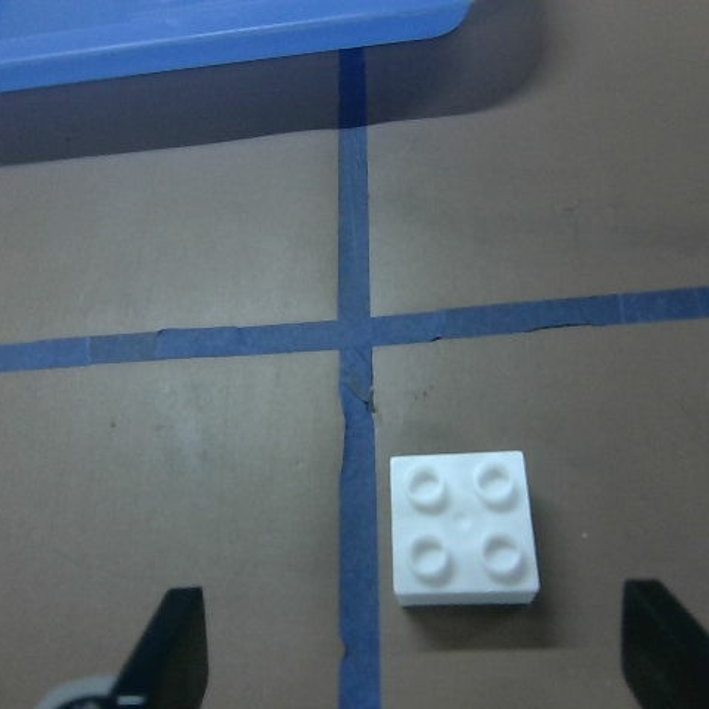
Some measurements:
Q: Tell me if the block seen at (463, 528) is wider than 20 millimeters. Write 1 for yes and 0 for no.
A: 1
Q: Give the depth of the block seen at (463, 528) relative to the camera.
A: 15.7 centimeters
